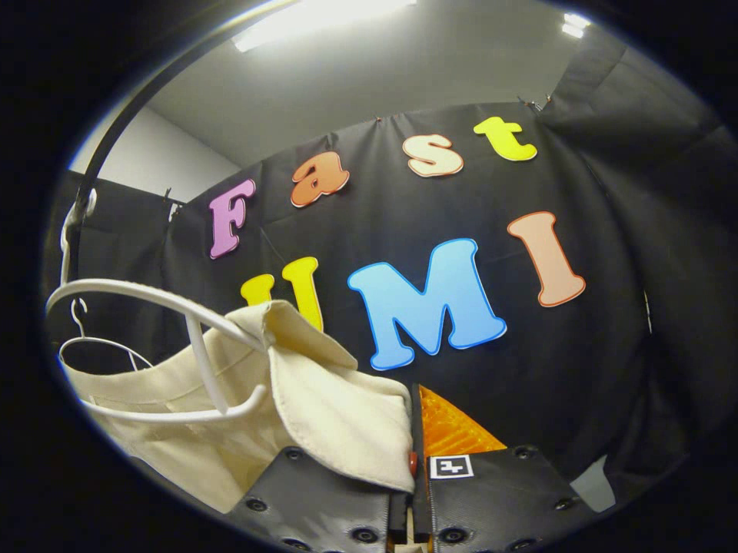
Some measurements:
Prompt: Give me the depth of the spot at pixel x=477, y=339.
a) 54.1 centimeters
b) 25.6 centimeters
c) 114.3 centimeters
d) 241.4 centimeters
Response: a

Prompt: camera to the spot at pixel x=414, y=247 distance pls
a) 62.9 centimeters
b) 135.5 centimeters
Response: a

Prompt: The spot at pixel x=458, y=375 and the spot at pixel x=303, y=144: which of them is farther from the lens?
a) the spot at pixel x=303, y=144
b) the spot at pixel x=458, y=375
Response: a

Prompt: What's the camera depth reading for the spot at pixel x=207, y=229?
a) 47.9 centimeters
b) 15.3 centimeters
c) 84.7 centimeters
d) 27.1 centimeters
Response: c

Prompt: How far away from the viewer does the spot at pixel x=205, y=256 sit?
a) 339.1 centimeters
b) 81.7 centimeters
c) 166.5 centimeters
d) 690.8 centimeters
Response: b

